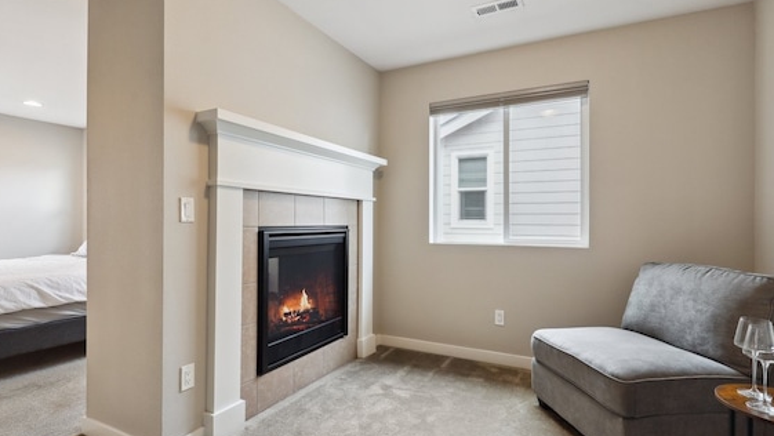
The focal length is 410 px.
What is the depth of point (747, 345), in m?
1.493
